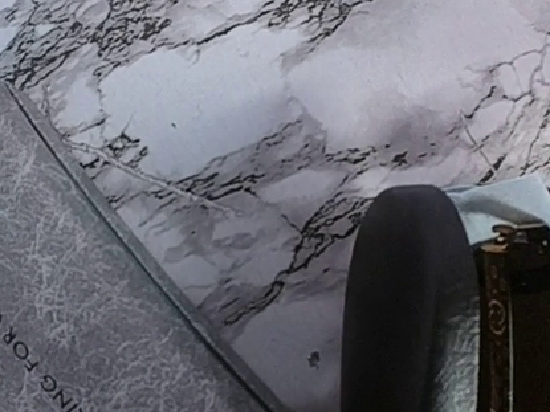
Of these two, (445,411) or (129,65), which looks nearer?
(445,411)

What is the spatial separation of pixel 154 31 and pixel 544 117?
13.4cm

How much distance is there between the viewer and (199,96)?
132 millimetres

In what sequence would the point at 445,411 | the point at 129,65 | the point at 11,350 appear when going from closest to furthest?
1. the point at 445,411
2. the point at 11,350
3. the point at 129,65

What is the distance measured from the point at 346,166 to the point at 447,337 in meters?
0.07

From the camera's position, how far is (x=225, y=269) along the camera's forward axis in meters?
0.13

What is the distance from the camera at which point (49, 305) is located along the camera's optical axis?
9.0 cm

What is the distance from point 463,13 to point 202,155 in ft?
0.33

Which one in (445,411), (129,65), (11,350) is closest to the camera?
(445,411)

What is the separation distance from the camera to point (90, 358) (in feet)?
0.30

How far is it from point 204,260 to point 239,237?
0.040 ft

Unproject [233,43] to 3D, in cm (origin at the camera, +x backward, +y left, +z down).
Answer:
(-13.3, 1.3, -5.1)

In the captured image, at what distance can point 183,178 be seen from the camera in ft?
0.43

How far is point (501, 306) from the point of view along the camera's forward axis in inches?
3.08

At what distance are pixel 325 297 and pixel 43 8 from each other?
136mm

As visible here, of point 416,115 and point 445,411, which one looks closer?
point 445,411

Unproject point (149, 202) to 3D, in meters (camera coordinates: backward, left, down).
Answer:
(-0.131, 0.038, -0.002)

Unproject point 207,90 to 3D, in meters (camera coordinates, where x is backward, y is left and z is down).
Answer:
(-0.132, 0.021, -0.035)

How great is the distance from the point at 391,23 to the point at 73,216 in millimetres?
111

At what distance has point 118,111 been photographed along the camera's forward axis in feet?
0.43

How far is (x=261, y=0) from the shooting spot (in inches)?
5.28

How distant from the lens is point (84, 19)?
0.13 meters

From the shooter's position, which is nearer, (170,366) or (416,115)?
(170,366)
